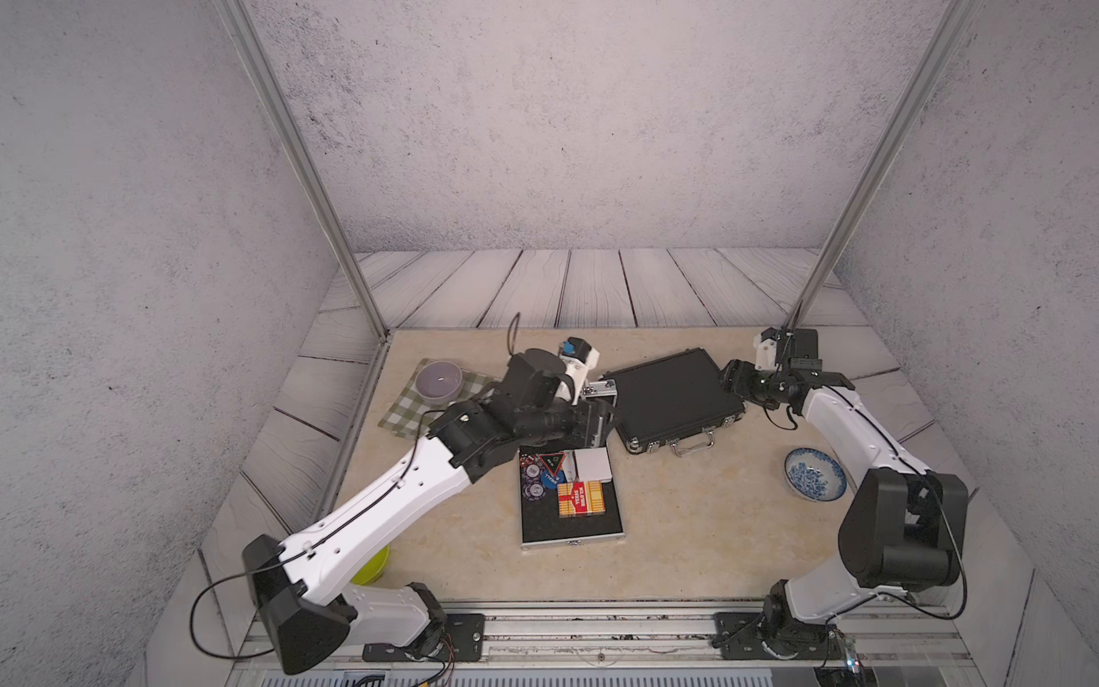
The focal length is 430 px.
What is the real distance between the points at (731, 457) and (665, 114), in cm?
73.4
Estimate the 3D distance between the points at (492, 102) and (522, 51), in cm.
10.4
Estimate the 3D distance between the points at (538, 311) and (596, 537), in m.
0.64
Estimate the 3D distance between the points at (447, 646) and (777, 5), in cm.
120.7
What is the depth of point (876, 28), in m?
0.74
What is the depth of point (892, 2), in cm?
71.6
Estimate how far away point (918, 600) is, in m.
0.83
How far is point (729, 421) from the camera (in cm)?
98.9
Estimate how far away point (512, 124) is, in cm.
86.0
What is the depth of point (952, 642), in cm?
74.7
